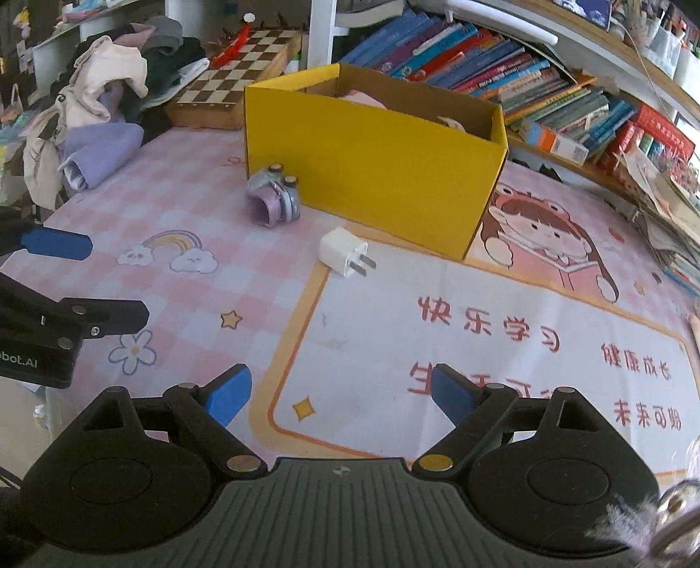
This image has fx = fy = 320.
Along the viewing direction, how far away is the white charger plug at <344, 252>? Answer: The camera sees the white charger plug at <344, 252> at a depth of 9.8 inches.
From the camera's point of view, which is nearer: the spot at pixel <462, 245> or the spot at pixel <169, 131>? Answer: Measured from the camera, the closer of the spot at pixel <462, 245> and the spot at pixel <169, 131> is the spot at pixel <462, 245>.
Which of these two is further from the camera: the spot at pixel <180, 38>, the spot at pixel <547, 262>? Answer: Of the spot at pixel <180, 38> and the spot at pixel <547, 262>, the one sitting further away is the spot at pixel <180, 38>.
Depth reading at the spot at pixel <495, 393>? Answer: Seen from the camera, the spot at pixel <495, 393> lies at a depth of 3.3 inches.
Work out how far the white charger plug at <344, 252> is from the spot at pixel <495, 393>. Answer: Between the white charger plug at <344, 252> and the spot at pixel <495, 393>, the distance is 7.1 inches.
